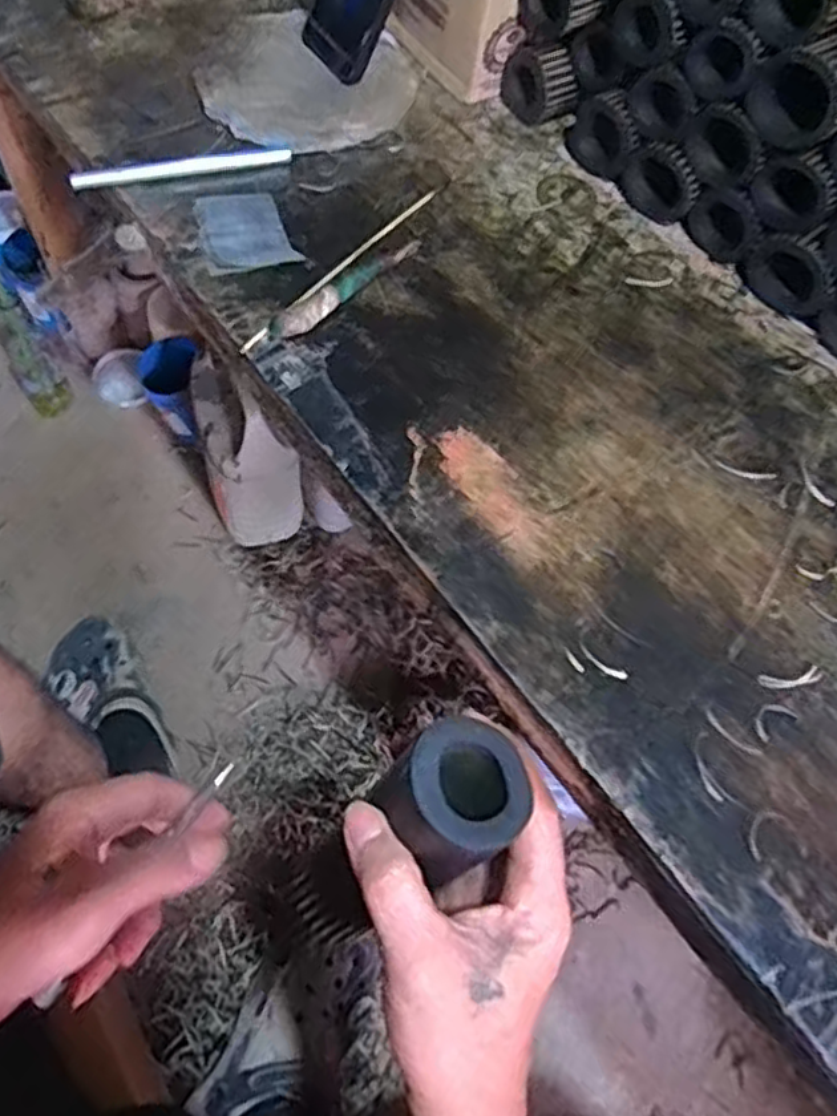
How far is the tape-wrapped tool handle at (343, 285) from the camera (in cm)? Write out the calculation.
Edges: (280, 340), (413, 241)
True size ≈ 11.1 cm
Apparent size = √((413 - 280)² + (340 - 241)²) = 166 px
Focal length ≈ 830 px
Distance from the camera = focal length · true size / apparent size = 830 · 11.1 / 166 = 55.5 cm
